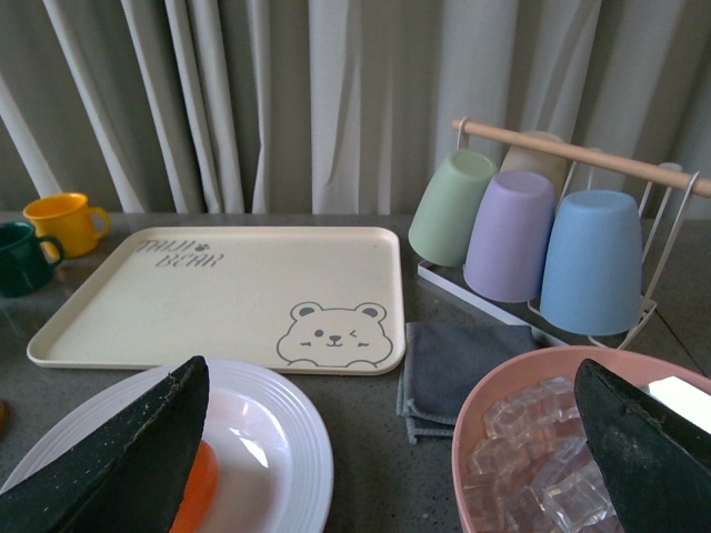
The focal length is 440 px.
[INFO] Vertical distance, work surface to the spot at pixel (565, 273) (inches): 4.1
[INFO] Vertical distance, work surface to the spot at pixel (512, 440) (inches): 2.6
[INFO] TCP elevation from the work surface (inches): 9.2
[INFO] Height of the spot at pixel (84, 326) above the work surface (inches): 0.0
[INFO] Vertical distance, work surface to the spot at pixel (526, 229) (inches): 5.1
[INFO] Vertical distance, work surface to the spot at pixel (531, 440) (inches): 2.3
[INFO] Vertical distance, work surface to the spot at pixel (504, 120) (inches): 6.0
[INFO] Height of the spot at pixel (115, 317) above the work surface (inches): 0.0
